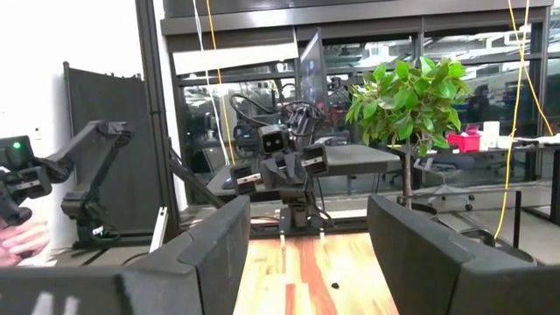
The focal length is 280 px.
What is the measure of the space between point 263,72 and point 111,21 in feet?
6.089

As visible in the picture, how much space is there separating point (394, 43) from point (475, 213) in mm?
2222

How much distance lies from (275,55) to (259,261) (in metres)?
3.246

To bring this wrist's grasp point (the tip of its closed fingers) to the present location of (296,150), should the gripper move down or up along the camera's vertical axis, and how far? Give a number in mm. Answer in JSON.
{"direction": "up", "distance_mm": 36}

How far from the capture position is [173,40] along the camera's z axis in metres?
3.527

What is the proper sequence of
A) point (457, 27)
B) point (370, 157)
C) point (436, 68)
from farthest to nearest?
1. point (457, 27)
2. point (370, 157)
3. point (436, 68)

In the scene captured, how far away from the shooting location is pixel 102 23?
3199 millimetres

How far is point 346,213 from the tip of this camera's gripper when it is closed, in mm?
827

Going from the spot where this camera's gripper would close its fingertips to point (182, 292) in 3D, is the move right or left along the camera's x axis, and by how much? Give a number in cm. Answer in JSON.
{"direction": "left", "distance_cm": 2.9}

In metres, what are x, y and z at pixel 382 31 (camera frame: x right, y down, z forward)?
(1.194, -1.572, 3.502)

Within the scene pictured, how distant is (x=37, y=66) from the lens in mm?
2600

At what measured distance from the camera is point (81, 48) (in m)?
3.001

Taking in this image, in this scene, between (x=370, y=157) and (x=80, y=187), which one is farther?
(x=370, y=157)

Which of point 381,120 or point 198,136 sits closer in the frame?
point 381,120

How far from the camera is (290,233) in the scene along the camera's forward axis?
29.70 inches

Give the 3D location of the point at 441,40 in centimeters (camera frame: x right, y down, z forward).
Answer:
(192.5, -146.8, 350.2)

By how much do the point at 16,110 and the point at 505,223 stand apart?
4.548m

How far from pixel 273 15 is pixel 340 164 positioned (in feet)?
9.726

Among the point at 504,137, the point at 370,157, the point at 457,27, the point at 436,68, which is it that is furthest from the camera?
the point at 457,27

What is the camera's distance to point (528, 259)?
1.397 feet

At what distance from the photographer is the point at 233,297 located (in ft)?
0.281

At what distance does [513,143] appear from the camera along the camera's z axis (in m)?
2.484

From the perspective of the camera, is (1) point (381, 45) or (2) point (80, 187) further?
(1) point (381, 45)

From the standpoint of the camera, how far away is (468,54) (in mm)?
3503

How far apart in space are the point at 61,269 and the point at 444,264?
71mm

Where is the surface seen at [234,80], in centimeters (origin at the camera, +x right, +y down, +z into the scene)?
(-64.5, -98.0, 357.3)

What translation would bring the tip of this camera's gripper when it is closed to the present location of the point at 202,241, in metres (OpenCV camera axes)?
(-0.031, 0.002, -0.041)
